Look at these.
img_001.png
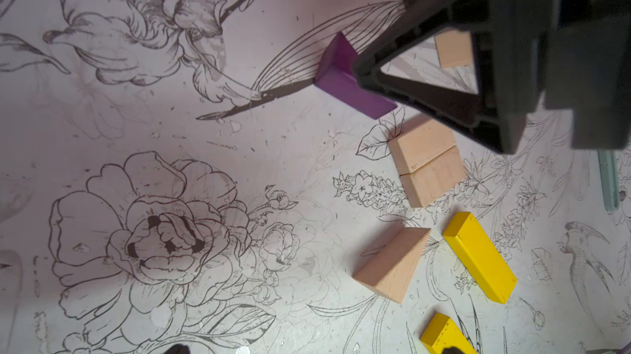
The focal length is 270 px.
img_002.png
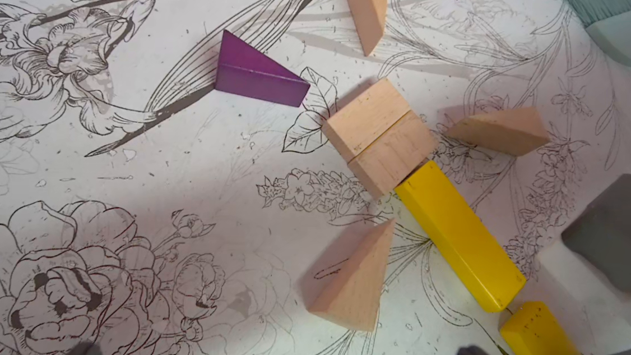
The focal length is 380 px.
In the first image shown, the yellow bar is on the right.
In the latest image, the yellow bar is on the right.
